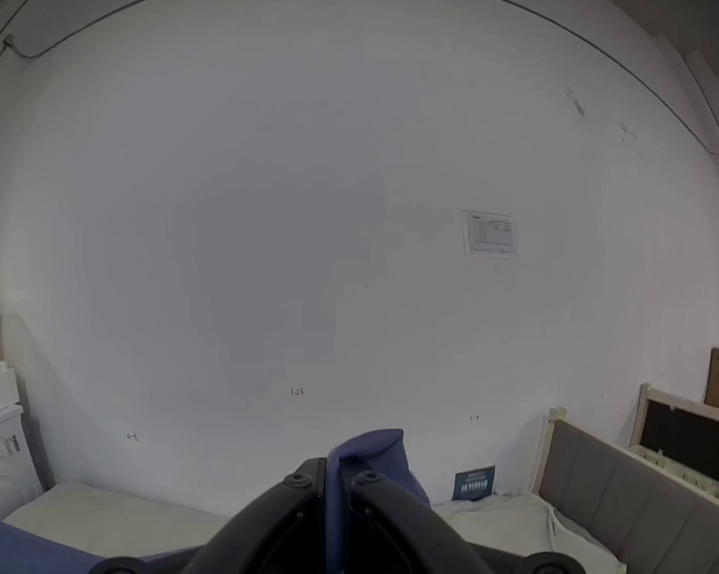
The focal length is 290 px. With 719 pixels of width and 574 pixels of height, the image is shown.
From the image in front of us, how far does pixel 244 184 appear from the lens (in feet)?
2.886

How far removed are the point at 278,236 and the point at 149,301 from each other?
48.5 cm

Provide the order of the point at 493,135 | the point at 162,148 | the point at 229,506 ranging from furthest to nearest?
the point at 493,135 → the point at 162,148 → the point at 229,506

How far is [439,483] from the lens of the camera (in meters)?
0.882

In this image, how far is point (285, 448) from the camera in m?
0.831

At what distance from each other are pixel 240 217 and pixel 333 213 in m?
0.292

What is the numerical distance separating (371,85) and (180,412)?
1.350 m

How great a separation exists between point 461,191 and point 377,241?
0.361m

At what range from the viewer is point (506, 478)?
2.998 ft

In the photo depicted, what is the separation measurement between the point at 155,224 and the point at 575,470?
1.631 m

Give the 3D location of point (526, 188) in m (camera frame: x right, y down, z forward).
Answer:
(0.647, -0.401, 1.008)

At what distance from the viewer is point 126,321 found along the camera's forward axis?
79.4 centimetres

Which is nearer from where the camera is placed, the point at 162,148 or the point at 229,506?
the point at 229,506

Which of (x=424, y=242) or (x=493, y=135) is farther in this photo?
(x=493, y=135)

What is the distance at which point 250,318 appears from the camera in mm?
855

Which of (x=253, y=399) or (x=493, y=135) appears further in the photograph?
(x=493, y=135)

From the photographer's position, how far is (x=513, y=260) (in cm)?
97.7

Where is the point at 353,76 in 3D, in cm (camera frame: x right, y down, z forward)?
(-0.6, -80.8, 95.7)

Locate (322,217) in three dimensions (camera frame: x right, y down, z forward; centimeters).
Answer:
(-11.1, -21.9, 90.6)

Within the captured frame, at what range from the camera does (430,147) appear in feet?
3.181

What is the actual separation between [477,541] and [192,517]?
0.958 meters

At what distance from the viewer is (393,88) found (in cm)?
97.3

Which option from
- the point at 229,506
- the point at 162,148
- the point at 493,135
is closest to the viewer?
the point at 229,506
